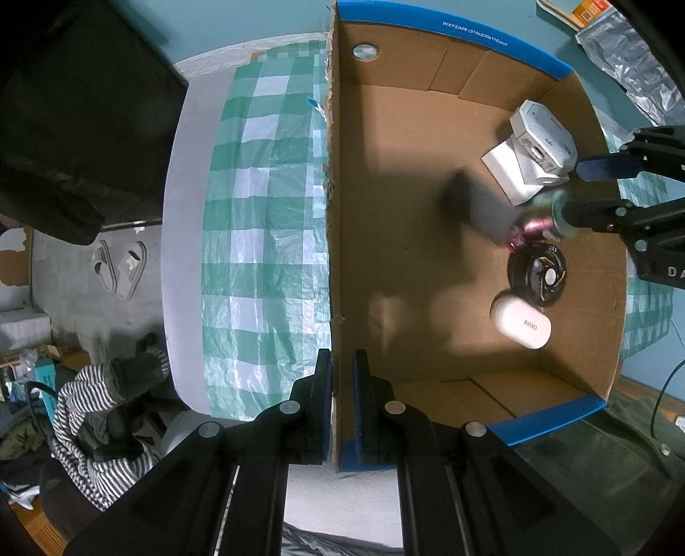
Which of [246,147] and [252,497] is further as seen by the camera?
[246,147]

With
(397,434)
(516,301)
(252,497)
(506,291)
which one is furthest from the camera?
(506,291)

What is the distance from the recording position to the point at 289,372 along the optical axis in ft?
0.741

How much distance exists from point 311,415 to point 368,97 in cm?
26.9

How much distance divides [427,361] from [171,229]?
28.0cm

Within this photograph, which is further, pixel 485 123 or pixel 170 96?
pixel 170 96

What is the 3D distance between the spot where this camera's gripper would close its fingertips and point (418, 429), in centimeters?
6.7

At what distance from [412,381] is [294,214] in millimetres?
183

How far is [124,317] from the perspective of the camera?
3.179 ft

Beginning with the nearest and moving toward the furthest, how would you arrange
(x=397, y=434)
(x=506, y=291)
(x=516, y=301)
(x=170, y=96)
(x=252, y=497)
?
(x=252, y=497) < (x=397, y=434) < (x=516, y=301) < (x=506, y=291) < (x=170, y=96)

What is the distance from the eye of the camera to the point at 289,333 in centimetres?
22.4

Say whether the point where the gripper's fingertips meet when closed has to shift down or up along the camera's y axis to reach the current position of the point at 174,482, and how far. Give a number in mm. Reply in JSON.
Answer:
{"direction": "down", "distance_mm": 17}

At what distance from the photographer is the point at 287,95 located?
0.211 metres

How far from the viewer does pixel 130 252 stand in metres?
0.924

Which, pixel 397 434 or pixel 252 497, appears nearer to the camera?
pixel 252 497

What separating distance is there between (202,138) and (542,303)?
370 mm

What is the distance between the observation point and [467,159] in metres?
0.213

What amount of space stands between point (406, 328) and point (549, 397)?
0.147 meters

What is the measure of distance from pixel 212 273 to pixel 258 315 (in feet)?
0.194

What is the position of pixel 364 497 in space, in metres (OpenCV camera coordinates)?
(0.041, 0.348, 0.334)

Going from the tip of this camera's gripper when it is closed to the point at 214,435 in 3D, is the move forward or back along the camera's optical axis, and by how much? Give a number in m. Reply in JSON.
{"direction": "back", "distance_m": 0.067}

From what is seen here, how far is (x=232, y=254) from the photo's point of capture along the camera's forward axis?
0.221 metres

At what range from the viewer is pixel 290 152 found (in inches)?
8.48

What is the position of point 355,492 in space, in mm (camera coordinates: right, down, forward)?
(26, 340, 341)

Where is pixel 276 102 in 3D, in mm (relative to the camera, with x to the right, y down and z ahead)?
(-64, -188, 212)

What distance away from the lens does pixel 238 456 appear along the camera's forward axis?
0.062m

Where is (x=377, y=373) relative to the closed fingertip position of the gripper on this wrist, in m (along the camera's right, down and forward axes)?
(0.033, 0.041, 0.094)
